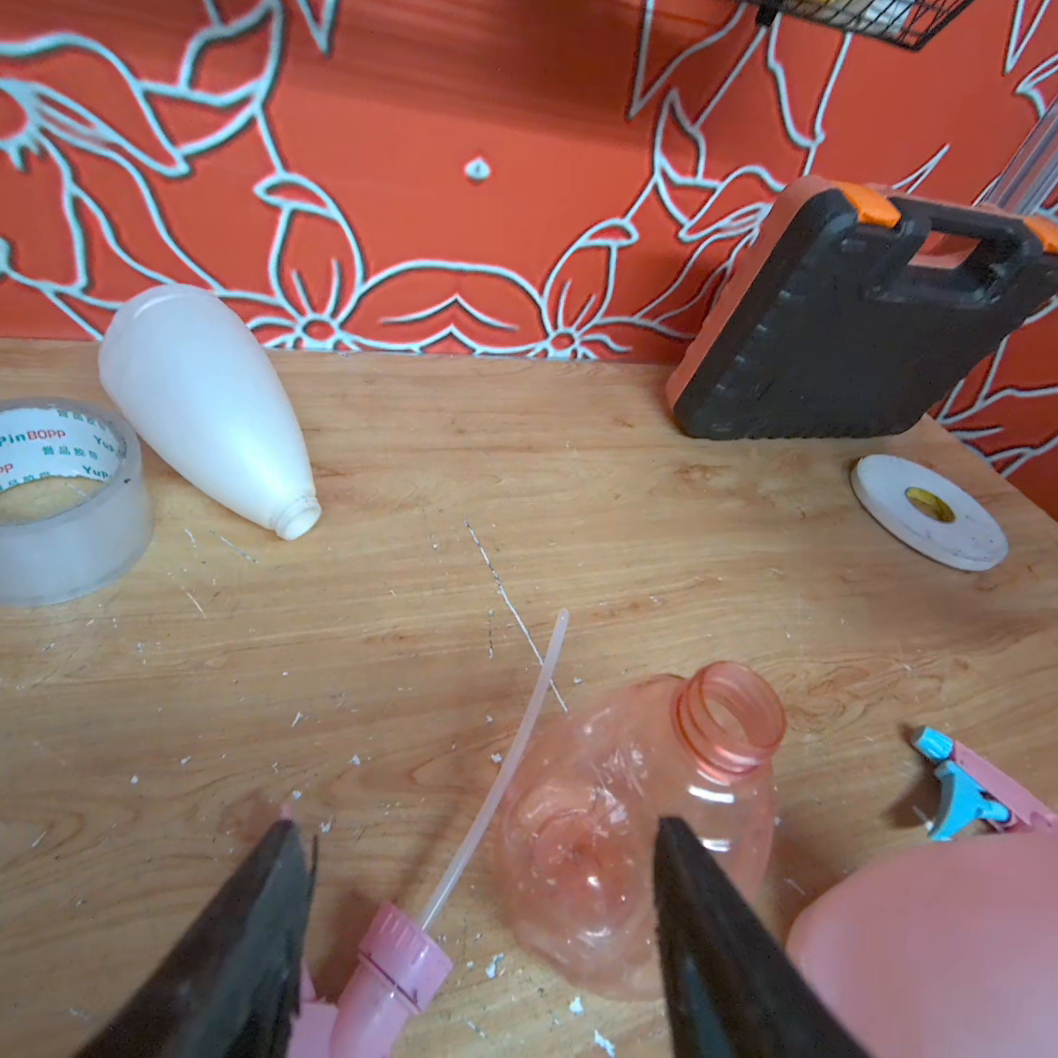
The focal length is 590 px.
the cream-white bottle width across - 6.8 centimetres.
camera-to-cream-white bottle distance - 28.3 centimetres.
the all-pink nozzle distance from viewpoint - 18.8 centimetres.
